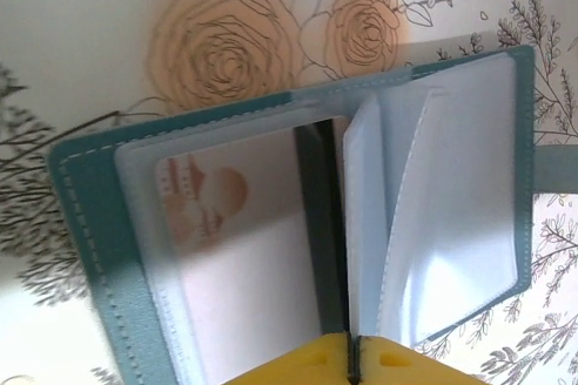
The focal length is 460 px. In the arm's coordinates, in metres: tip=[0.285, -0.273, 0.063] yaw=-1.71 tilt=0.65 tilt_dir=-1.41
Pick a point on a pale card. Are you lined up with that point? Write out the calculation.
Pale card: pixel (241, 262)
Spot straight below the gripper: (269, 289)
Offset right in the image ≈ -0.007 m
Offset up in the image ≈ 0.010 m
Image right, in the arm's axes = (cos(yaw), sin(yaw)) = (cos(-1.71), sin(-1.71)) = (-0.139, -0.990)
Image up, in the arm's axes = (-sin(yaw), cos(yaw)) = (0.990, -0.139)
Move = offset right * image right + offset up * image up = -0.007 * (-0.139, -0.990) + 0.010 * (0.990, -0.139) = (0.011, 0.006) m
New position = tip + move = (0.285, -0.273) + (0.011, 0.006) = (0.296, -0.267) m
Distance to move = sqrt(0.011^2 + 0.006^2) = 0.013 m
Lined up (within 0.02 m)? 0.013 < 0.02, so yes
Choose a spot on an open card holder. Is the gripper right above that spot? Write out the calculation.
Open card holder: pixel (82, 250)
Spot straight below the gripper: (269, 289)
Offset right in the image ≈ -0.042 m
Offset up in the image ≈ 0.019 m
Image right, in the arm's axes = (cos(yaw), sin(yaw)) = (cos(-1.71), sin(-1.71)) = (-0.139, -0.990)
Image up, in the arm's axes = (-sin(yaw), cos(yaw)) = (0.990, -0.139)
Move = offset right * image right + offset up * image up = -0.042 * (-0.139, -0.990) + 0.019 * (0.990, -0.139) = (0.025, 0.039) m
New position = tip + move = (0.285, -0.273) + (0.025, 0.039) = (0.310, -0.234) m
Distance to move = sqrt(0.025^2 + 0.039^2) = 0.046 m
Lined up (within 0.02 m)? 0.046 >= 0.02, so no
